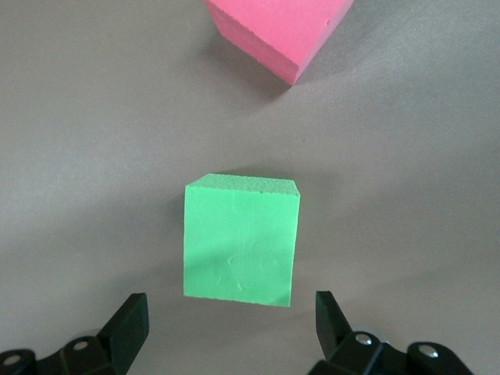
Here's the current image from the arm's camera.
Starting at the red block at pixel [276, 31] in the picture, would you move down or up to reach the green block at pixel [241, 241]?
down
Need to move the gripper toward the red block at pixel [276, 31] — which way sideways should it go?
right
